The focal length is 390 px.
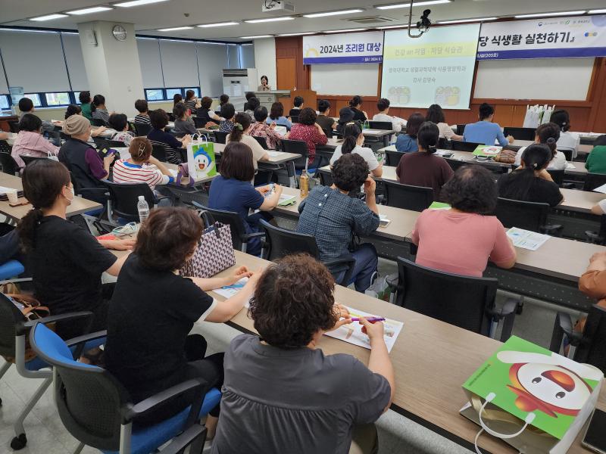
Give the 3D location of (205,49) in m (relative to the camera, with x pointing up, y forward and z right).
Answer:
(6.73, 14.65, -3.69)

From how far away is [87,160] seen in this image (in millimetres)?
3953

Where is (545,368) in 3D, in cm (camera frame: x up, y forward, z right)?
(-45, 121, 76)

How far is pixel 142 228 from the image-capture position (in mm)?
1436

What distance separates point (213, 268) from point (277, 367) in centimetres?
119

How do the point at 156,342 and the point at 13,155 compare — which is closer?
the point at 156,342

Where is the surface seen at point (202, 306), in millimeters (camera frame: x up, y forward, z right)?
(-296, 1445, -375)

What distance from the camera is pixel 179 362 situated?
151cm

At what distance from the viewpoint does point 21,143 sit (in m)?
4.80

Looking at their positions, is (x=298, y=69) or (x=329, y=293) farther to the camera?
(x=298, y=69)

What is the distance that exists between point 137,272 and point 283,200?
2059mm

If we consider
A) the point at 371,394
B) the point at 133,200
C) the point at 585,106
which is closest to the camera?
the point at 371,394

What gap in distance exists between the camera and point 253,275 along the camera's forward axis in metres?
2.02

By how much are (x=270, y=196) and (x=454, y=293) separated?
1.86 metres

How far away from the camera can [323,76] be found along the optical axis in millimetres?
13086

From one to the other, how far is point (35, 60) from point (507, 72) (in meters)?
12.3

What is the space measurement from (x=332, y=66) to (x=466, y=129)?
7.70 metres

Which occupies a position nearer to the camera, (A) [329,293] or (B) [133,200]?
(A) [329,293]

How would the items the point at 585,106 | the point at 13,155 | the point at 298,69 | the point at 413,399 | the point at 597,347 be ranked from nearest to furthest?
the point at 413,399 < the point at 597,347 < the point at 13,155 < the point at 585,106 < the point at 298,69

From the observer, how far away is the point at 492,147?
203 inches

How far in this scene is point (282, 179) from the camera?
5840 millimetres

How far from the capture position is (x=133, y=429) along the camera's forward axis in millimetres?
1396

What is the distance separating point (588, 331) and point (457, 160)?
352 cm
